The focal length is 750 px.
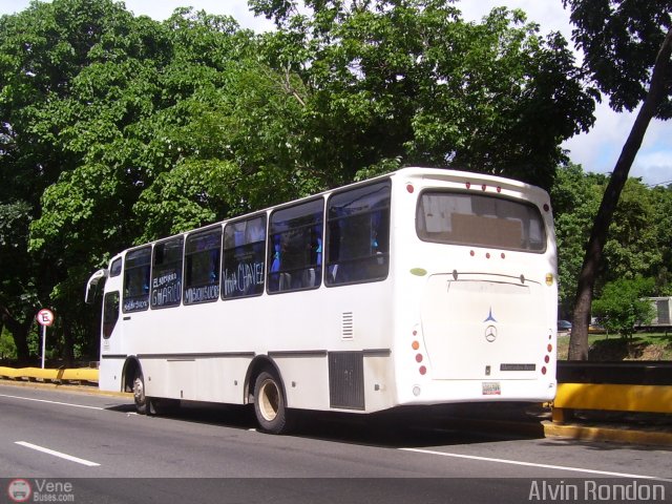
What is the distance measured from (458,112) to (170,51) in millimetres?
17822

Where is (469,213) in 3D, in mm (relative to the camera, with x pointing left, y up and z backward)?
(-1842, 527, -10266)

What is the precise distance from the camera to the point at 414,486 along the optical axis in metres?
7.39

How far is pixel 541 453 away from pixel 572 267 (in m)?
38.8

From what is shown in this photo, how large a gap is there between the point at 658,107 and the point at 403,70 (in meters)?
5.09

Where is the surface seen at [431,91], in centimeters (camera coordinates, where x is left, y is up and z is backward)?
(-182, 306, -1427)

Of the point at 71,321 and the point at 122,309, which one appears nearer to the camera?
the point at 122,309

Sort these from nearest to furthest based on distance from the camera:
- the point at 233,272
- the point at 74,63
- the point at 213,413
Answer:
the point at 233,272 → the point at 213,413 → the point at 74,63

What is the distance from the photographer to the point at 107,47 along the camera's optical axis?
1106 inches

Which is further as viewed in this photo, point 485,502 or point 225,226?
point 225,226

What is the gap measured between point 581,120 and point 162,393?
991cm

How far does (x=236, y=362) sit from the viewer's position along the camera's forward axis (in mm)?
12742

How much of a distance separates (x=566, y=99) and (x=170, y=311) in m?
8.75

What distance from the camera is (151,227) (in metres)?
23.5

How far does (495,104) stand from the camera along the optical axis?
47.6 ft

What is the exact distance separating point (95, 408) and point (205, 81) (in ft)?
40.8

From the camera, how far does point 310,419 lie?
549 inches

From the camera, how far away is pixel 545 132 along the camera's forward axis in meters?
14.0

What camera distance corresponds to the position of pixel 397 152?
15.4m

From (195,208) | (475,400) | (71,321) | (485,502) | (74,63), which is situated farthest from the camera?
(71,321)

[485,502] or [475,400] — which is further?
[475,400]

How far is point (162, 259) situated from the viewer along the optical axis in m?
15.4

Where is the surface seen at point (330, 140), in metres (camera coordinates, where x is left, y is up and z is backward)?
(0.12, 2.33, -15.55)
